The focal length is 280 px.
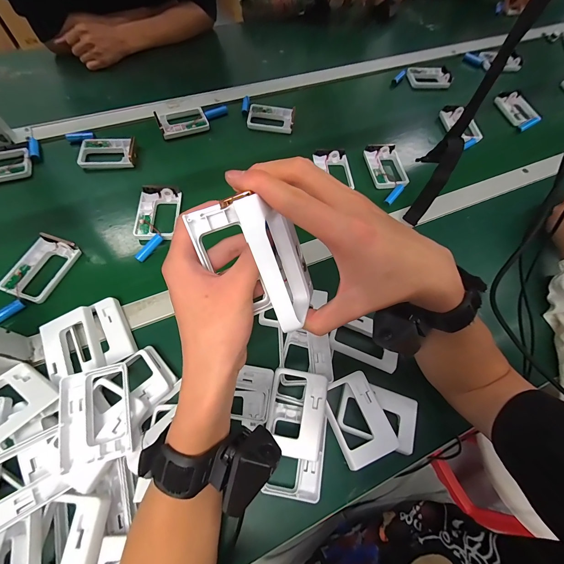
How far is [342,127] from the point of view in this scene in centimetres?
118.3

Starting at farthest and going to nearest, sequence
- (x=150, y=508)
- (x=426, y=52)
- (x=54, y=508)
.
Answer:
(x=426, y=52) → (x=54, y=508) → (x=150, y=508)

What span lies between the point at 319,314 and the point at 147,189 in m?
0.431

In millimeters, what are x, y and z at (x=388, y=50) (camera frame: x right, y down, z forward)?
(431, -936, 1150)

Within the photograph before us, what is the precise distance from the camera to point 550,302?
0.437m

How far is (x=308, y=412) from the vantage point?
33.1 cm

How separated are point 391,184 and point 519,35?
0.268 m

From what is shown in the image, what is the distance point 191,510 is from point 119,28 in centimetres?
90.6

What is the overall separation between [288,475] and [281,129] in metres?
0.615

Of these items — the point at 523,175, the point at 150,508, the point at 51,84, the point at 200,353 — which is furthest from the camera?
the point at 51,84

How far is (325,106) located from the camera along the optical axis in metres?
1.169

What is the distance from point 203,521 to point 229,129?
64.0 centimetres

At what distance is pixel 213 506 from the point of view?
0.751 ft

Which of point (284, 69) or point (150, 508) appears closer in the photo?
point (150, 508)

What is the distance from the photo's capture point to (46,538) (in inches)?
10.94

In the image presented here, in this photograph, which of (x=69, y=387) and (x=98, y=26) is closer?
(x=69, y=387)

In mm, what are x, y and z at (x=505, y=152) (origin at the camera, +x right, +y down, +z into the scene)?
(565, -327, 716)

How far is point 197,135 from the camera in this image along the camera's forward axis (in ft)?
1.941

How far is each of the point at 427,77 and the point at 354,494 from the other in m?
0.962

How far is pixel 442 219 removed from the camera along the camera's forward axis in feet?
1.911

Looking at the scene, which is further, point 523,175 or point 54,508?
point 523,175

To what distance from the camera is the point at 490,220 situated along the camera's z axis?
0.505 meters

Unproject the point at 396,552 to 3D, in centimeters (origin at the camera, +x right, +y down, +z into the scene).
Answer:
(14.0, 33.2, 34.8)
